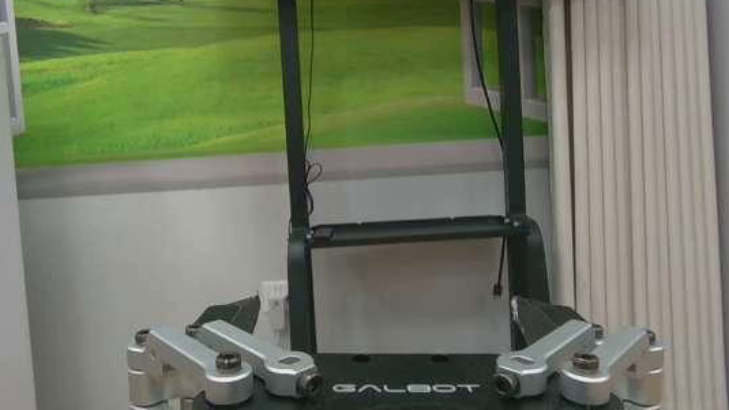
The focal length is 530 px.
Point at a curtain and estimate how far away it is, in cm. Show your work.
Position in the image: (632, 127)
Edge pixels: (549, 155), (712, 147)
Span in pixels = √((712 − 549)² + (155 − 147)²) = 163 px
True span ≈ 36.6 cm
Distance = focal length × true span / span in pixels = 530 × 36.6 / 163 = 119.0 cm
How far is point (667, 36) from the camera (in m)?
1.197
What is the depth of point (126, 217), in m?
1.405
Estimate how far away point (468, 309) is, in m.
1.398
